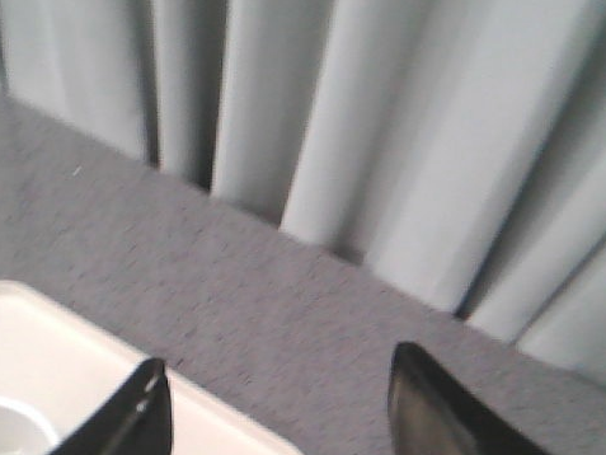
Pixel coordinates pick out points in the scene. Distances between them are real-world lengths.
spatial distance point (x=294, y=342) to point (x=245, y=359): 46 millimetres
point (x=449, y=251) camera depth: 537 millimetres
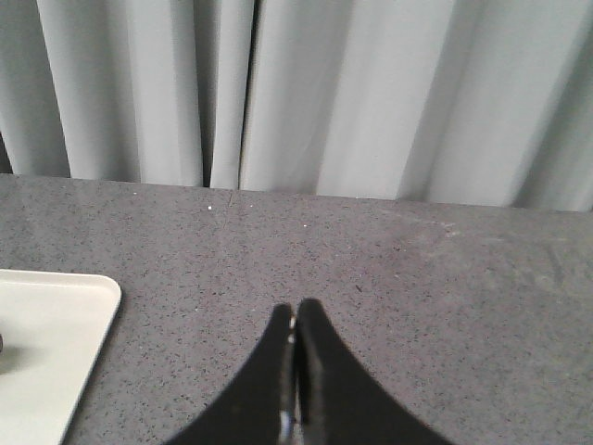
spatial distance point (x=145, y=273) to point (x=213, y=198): 165 millimetres
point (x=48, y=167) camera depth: 687 millimetres
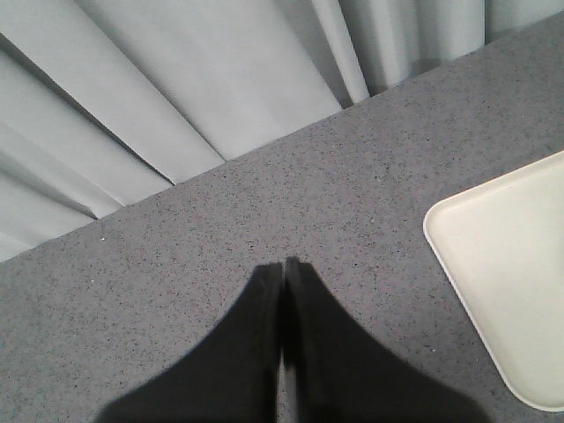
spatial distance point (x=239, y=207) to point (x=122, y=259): 187 millimetres
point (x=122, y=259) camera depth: 622 millimetres
